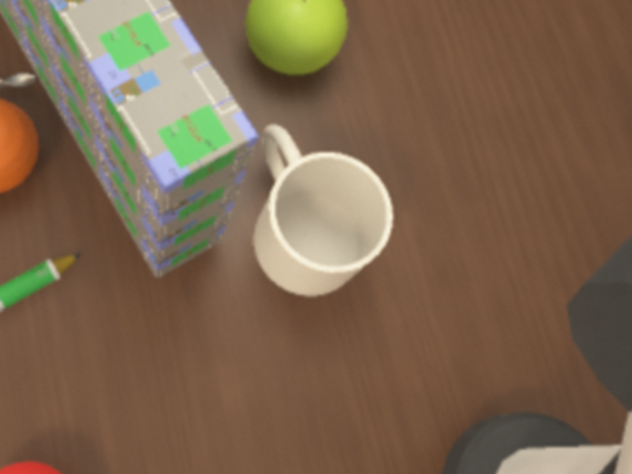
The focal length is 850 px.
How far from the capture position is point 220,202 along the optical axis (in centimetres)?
47.3

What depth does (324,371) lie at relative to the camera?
579mm

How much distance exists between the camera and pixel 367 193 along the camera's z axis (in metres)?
0.558

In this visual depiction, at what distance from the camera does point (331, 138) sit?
622 millimetres

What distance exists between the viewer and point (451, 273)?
2.014 feet

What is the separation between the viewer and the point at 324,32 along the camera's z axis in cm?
57.6
